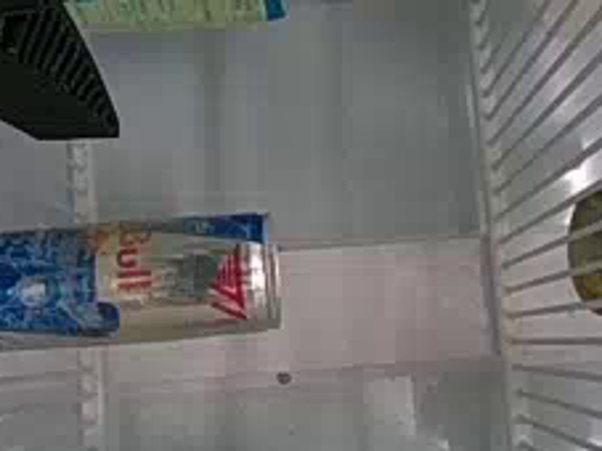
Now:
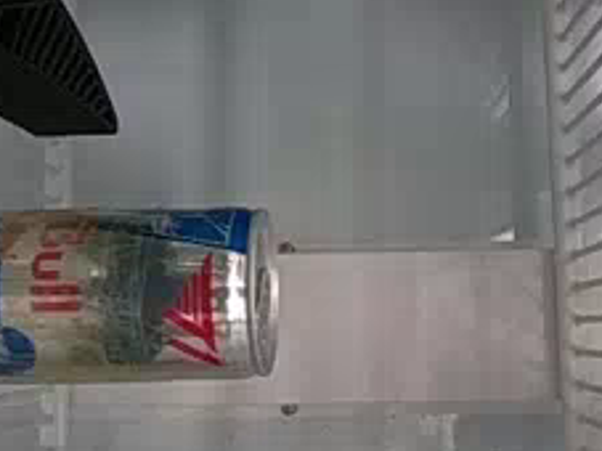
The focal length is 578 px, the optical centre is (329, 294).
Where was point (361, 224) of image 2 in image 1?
[335, 225]
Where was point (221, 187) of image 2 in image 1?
[222, 202]
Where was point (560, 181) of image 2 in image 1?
[489, 183]
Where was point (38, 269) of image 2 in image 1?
[121, 260]
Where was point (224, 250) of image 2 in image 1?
[247, 242]
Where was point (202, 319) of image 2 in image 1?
[235, 289]
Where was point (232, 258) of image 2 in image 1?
[252, 247]
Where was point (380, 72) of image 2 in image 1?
[343, 103]
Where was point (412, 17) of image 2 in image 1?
[366, 57]
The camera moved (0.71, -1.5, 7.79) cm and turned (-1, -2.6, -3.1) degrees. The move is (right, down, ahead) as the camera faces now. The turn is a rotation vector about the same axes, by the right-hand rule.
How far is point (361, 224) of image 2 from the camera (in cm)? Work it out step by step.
In image 1: (335, 225)
Lens distortion: small
Corrected for the turn = (335, 225) rotated by (1, 2.6, 3.1) degrees = (365, 216)
Disparity in y = 216 − 224 = -8 px, too small to triangulate
Depth by eye ≈ 33.0 cm
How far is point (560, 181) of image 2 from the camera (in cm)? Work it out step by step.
In image 1: (489, 183)
Lens distortion: small
Corrected for the turn = (489, 183) rotated by (1, 2.6, 3.1) degrees = (524, 181)
Disparity in x = 524 − 560 = -36 px
Pixels from centre = 524 − 329 = 195 px
Depth = (focal length × move right − pixels from centre × move ahead) / disparity = (578 × 0.71 − 195 × 7.79) / (-36) = (410.38 − 1519.05) / (-36) = -1108.67 / (-36) = 30.8 cm
